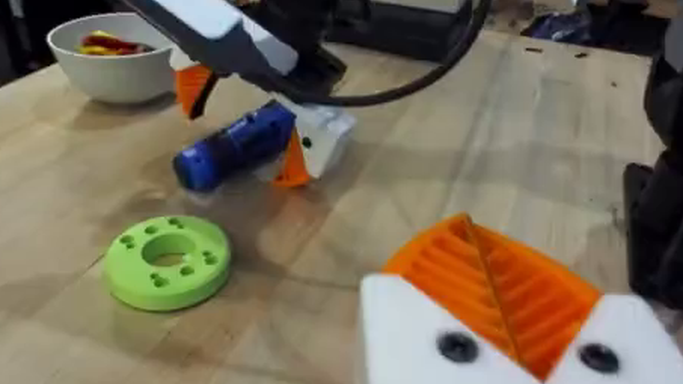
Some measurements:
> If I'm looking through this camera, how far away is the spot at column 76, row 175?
50.9 centimetres
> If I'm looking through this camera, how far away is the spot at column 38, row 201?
47.3 centimetres
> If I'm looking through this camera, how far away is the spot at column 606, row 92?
74.5 centimetres
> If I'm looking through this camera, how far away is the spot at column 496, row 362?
10.7 centimetres
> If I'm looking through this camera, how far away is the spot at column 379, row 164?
55.6 centimetres
